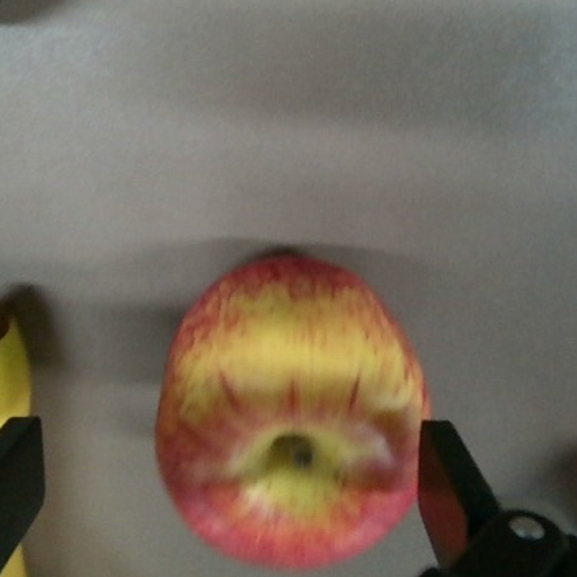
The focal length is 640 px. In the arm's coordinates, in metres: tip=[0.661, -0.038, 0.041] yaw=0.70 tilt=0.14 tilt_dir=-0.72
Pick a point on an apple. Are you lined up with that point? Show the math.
Apple: at (294, 434)
Going straight down, the gripper lands at: (230, 454)
Error right in the picture ≈ 0.015 m
Error up in the picture ≈ 0.015 m
Picture right, in the arm's axes = (cos(yaw), sin(yaw)) = (cos(0.70), sin(0.70)) = (0.765, 0.644)
Picture up, in the arm's axes = (-sin(yaw), cos(yaw)) = (-0.644, 0.765)
Move = error right · picture right + error up · picture up = 0.015 · (0.765, 0.644) + 0.015 · (-0.644, 0.765) = (0.002, 0.021) m
Goal = tip + move = (0.661, -0.038) + (0.002, 0.021) = (0.663, -0.017) m
Length of the move = √(0.002² + 0.021²) = 0.021 m
Lined up (within 0.02 m)? 0.021 ≥ 0.02, so no
